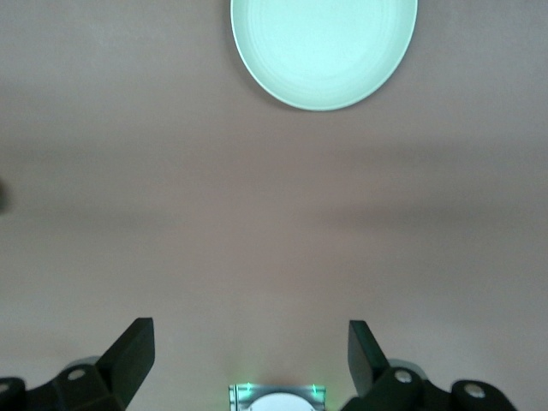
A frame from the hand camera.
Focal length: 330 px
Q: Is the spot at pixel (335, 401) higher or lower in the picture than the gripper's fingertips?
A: Lower.
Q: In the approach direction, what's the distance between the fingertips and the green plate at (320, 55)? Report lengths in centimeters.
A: 29.5cm.
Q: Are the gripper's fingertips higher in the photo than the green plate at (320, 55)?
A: No.
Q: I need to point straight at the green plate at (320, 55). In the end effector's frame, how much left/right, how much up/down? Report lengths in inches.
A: Right by 2.8in, up by 8.9in.
